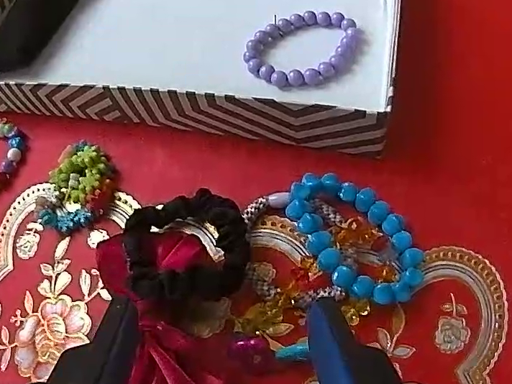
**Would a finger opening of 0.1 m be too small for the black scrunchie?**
nope

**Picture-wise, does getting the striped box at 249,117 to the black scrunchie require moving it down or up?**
down

